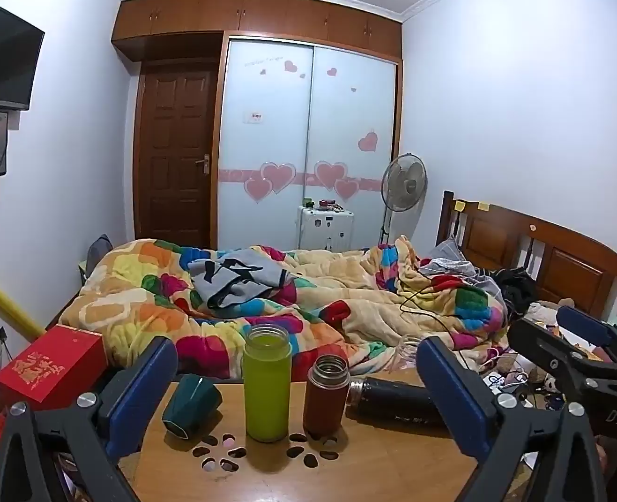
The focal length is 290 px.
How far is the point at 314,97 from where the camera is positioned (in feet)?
6.80

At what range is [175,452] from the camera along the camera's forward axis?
11.69 inches

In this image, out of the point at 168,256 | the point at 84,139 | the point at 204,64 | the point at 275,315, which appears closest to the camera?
the point at 275,315

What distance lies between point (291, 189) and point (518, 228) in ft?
5.48

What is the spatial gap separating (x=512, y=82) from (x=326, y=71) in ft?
4.79

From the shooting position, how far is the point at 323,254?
1.41 meters

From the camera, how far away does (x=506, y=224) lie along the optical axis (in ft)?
4.06

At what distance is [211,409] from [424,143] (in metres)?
2.18

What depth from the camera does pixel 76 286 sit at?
149.2 centimetres

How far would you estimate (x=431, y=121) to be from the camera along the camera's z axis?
1856 mm

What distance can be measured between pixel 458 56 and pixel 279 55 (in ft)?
4.45

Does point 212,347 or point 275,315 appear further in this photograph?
point 275,315

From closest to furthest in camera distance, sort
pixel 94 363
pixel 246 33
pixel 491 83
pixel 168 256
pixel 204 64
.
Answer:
pixel 94 363, pixel 168 256, pixel 491 83, pixel 246 33, pixel 204 64

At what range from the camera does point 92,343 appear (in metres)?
0.48

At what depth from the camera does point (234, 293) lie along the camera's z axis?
0.86m

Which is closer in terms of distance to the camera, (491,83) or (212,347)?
(212,347)

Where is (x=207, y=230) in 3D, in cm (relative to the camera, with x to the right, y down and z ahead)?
(-99.8, -21.1, 274.1)

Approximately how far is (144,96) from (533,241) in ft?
10.71

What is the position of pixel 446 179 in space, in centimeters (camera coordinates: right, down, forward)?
(94.1, -48.6, 175.9)

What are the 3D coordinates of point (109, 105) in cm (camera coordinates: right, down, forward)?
(-166.6, -124.5, 177.6)

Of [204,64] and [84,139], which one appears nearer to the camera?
[84,139]

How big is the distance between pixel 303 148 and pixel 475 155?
1295 mm

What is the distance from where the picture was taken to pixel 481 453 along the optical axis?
0.06m
